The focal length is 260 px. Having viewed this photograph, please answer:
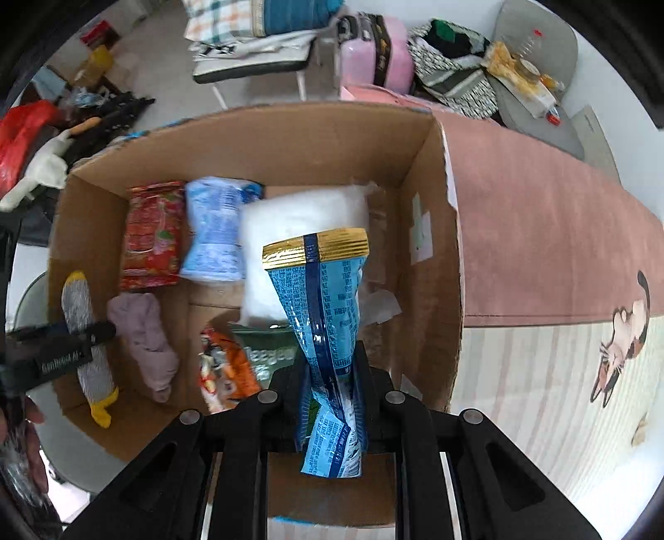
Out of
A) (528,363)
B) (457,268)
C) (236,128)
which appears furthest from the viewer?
(528,363)

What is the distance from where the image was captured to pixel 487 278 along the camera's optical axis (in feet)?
0.732

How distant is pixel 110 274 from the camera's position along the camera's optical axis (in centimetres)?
22.8

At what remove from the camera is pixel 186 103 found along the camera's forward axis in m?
1.084

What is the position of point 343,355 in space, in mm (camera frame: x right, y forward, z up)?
(6, 94, -28)

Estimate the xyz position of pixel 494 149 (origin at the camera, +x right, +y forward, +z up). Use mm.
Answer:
(196, 227, 157)

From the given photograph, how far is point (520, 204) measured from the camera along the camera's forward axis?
22.3cm

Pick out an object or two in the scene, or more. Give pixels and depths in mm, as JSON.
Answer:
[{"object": "pink rug", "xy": [540, 233], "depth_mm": 220}]

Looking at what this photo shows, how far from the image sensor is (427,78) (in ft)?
1.857

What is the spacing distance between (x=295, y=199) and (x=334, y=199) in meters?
0.028

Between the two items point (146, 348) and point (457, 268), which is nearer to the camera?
point (457, 268)

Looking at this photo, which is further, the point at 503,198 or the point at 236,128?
the point at 503,198

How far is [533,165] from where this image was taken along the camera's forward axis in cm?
22.3

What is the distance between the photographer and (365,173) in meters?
0.206

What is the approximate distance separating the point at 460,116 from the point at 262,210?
0.849 ft

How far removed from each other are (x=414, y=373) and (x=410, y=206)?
0.417 ft

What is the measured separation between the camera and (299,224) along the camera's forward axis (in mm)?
171

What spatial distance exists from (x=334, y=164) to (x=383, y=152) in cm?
4.3
